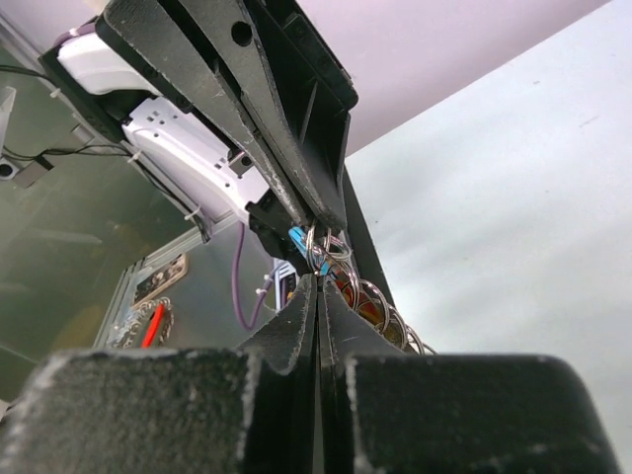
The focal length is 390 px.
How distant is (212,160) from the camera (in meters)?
0.479

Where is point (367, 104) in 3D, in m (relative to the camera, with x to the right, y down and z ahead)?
(0.090, -0.257, 0.733)

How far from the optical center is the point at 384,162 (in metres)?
0.664

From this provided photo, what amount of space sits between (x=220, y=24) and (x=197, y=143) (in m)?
0.358

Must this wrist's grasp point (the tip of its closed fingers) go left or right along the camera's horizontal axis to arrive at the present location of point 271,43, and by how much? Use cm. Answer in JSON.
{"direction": "left", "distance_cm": 2.1}

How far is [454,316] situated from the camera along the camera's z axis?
0.404m

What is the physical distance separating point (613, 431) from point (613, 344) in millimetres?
69

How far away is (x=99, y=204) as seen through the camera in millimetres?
1003

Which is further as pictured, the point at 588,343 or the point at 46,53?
the point at 46,53

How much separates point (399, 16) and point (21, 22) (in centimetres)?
59.0

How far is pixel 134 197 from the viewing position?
3.195 feet

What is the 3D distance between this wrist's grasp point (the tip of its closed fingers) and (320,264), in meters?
0.008

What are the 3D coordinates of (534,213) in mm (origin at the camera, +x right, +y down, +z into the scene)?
(242, -29, 434)

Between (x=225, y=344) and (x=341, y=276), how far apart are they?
0.454 m

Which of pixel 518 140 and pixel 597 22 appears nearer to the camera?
pixel 518 140

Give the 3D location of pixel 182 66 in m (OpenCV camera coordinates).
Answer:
(-0.056, -0.070, 0.156)

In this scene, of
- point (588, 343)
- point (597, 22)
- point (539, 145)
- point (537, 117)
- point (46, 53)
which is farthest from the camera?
point (597, 22)

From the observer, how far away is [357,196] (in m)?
0.641

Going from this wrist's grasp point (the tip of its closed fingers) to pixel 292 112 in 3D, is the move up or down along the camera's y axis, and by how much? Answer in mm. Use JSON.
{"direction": "up", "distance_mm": 73}

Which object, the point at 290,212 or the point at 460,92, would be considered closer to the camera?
the point at 290,212

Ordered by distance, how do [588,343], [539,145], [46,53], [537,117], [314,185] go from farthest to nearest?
[537,117] > [539,145] > [46,53] > [588,343] > [314,185]

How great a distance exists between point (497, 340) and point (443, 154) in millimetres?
321

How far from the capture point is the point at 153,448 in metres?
0.030

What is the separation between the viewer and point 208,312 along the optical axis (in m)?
0.640

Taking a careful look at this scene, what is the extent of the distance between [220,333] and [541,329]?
430mm

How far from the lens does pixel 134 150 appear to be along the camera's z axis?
702 mm

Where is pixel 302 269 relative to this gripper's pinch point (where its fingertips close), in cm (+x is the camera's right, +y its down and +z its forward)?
(-2.3, 2.3, 37.3)
